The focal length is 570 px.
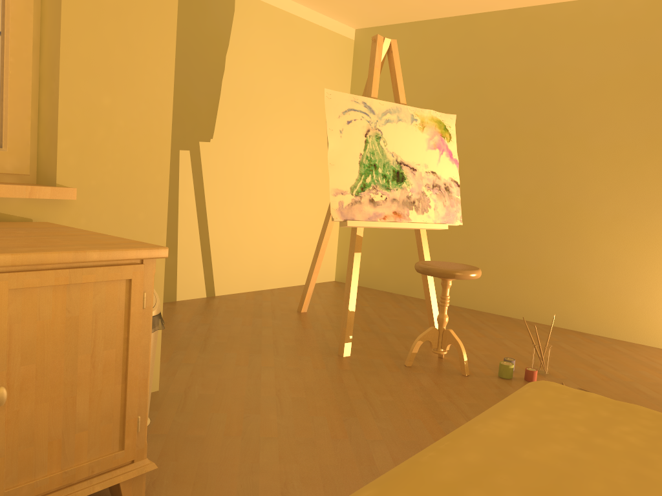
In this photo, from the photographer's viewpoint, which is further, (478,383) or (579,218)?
(579,218)

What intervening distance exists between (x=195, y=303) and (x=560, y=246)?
8.96 feet

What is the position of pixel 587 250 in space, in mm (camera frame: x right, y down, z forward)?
(1871, 21, 4174)

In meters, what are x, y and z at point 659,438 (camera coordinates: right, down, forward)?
(0.72, 0.42, 1.25)

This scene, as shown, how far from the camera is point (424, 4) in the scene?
14.9ft

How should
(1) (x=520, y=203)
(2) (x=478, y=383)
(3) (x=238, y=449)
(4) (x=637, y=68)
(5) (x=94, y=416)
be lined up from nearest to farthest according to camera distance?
1. (5) (x=94, y=416)
2. (3) (x=238, y=449)
3. (2) (x=478, y=383)
4. (4) (x=637, y=68)
5. (1) (x=520, y=203)

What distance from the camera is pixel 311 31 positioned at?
4925 mm

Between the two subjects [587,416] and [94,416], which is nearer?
[587,416]

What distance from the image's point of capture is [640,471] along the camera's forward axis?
1086 millimetres

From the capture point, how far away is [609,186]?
4.07 metres

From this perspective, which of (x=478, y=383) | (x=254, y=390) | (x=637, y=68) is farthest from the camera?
(x=637, y=68)

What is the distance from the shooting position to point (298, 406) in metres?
2.37

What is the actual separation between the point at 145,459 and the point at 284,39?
152 inches

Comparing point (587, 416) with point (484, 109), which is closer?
point (587, 416)

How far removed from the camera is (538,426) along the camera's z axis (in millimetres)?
1265

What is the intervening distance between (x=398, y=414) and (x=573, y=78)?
3048 mm

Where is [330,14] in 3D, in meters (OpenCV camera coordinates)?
(0.00, -2.03, 4.98)

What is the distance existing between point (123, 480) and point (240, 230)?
124 inches

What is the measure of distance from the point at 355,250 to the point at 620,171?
214 cm

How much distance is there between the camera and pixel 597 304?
4.15m

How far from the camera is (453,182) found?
3658 mm

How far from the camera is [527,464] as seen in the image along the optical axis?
108 cm

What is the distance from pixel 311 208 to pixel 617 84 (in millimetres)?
2615
